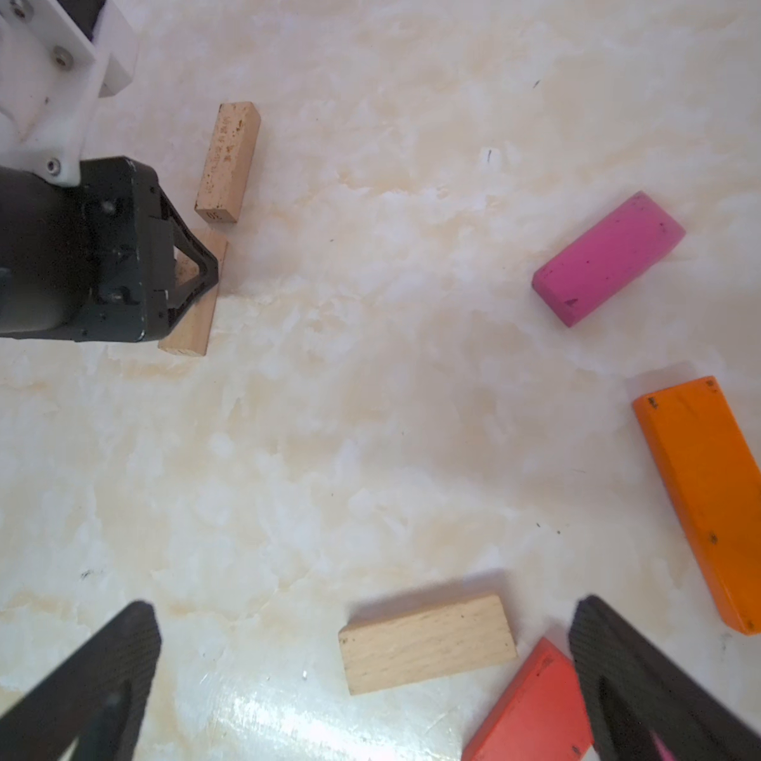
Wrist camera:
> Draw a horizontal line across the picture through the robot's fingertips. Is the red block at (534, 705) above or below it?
Below.
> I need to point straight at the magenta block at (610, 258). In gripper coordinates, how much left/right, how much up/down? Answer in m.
0.117 metres right; 0.047 metres up.
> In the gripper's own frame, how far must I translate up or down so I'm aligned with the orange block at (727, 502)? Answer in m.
0.027 metres down.
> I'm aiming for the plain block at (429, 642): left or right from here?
Right.
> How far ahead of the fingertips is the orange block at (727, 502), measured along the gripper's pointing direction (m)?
0.069 metres.
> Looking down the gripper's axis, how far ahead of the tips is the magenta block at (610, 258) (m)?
0.140 metres.
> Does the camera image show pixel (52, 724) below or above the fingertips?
Below.
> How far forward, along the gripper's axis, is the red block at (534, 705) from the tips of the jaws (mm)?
37 millimetres.
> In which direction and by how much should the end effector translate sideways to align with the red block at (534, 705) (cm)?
7.1 centimetres right.
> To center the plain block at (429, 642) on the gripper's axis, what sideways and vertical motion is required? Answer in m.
0.031 metres right; 0.091 metres down.
